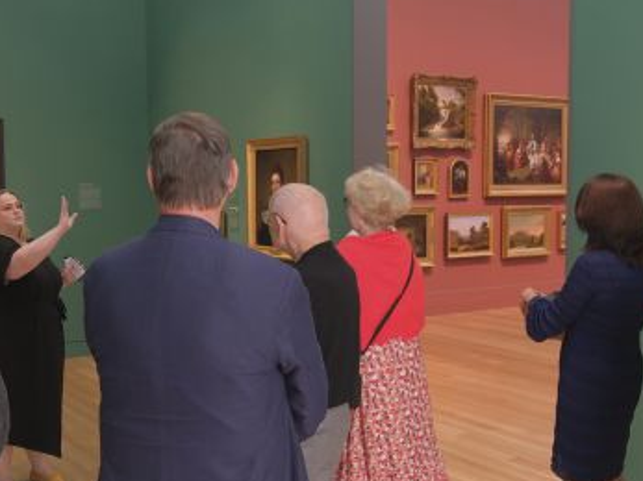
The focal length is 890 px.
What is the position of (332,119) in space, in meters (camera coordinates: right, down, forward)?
(0.10, -1.08, 7.96)

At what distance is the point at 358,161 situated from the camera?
25.3 feet

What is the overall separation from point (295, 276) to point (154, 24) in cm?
931

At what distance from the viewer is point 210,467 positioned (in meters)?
2.22

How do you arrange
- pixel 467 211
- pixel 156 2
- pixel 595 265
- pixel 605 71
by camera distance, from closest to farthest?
pixel 595 265 < pixel 605 71 < pixel 156 2 < pixel 467 211

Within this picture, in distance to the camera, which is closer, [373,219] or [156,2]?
[373,219]

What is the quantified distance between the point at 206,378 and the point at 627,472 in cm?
429

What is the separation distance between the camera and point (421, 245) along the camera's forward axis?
537 inches

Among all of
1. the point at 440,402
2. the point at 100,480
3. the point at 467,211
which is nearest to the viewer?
the point at 100,480

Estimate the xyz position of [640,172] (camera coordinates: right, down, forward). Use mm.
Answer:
(1962, -415, 5502)

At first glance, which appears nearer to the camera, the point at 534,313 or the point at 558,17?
the point at 534,313

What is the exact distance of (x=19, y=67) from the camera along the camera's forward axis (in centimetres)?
1040

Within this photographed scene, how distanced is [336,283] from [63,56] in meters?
8.25

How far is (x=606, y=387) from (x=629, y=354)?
7.2 inches

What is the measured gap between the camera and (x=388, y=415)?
14.0 ft

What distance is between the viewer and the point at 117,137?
1109cm

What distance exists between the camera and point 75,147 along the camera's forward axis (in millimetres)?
10812

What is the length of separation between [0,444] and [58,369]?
3.78 m

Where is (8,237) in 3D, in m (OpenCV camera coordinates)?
(-2.03, -0.02, 5.76)

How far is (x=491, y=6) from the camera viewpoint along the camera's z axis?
46.7 ft

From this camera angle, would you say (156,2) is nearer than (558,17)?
Yes

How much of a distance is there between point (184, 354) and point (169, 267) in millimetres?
221

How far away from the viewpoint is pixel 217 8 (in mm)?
9636
